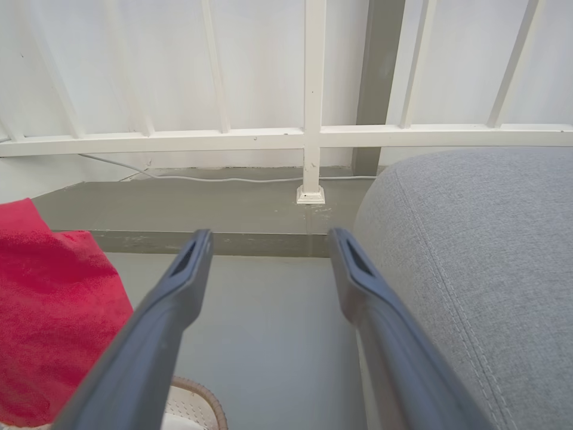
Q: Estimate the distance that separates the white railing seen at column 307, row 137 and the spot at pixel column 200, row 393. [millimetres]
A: 526 millimeters
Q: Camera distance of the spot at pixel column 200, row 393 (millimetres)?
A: 335 millimeters
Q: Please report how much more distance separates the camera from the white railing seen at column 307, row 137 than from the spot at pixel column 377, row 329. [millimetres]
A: 588 millimeters
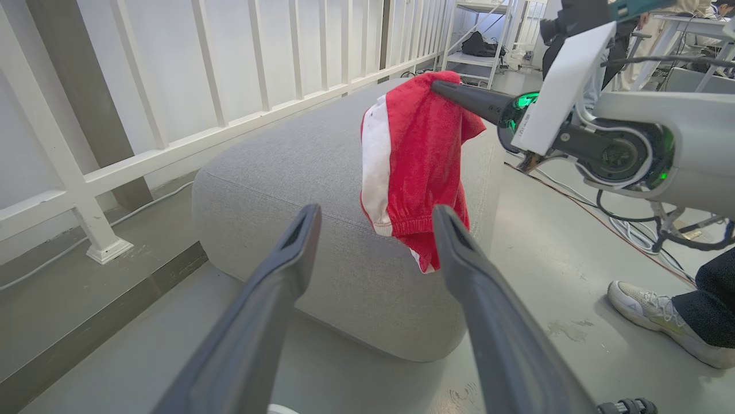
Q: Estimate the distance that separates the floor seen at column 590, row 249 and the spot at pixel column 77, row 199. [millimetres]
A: 1369 millimeters
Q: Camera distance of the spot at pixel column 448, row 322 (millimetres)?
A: 396 millimeters
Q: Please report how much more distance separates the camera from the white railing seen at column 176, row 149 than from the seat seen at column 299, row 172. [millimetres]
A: 234 millimeters
